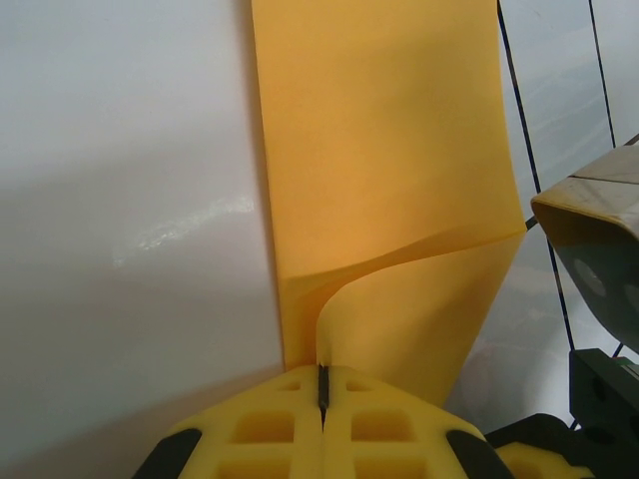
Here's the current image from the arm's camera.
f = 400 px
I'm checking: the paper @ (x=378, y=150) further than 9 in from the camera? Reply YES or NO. NO
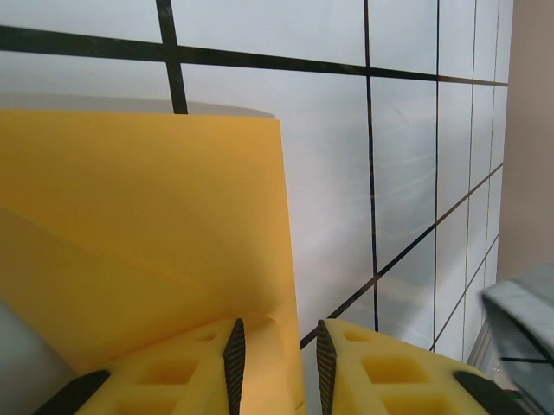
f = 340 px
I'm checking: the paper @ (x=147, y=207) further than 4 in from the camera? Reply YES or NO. NO
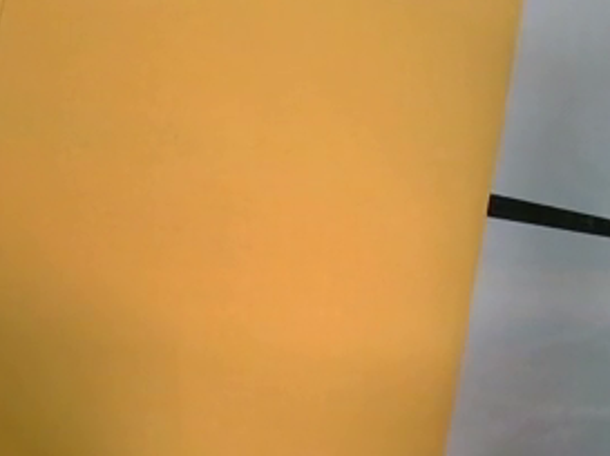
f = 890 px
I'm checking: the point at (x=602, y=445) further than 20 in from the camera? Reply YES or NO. NO
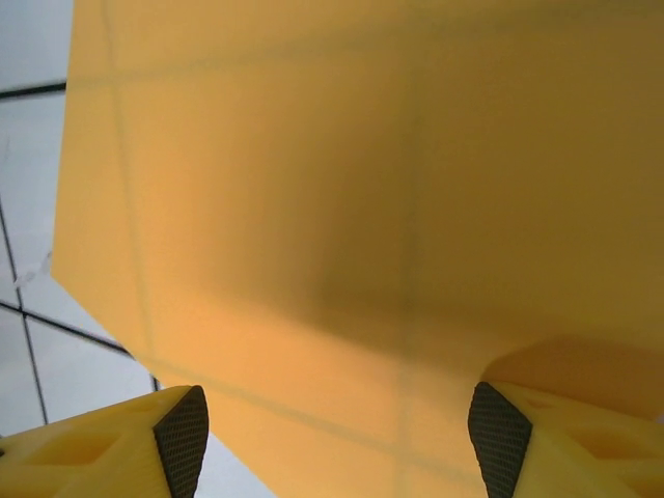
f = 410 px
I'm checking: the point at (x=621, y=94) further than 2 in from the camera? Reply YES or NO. YES
